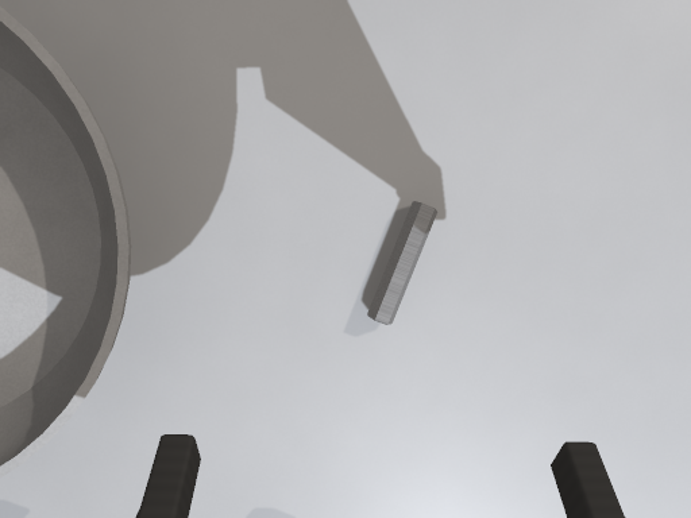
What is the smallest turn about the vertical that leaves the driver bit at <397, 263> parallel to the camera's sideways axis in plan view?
68 deg
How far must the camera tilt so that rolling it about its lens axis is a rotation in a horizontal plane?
8 deg
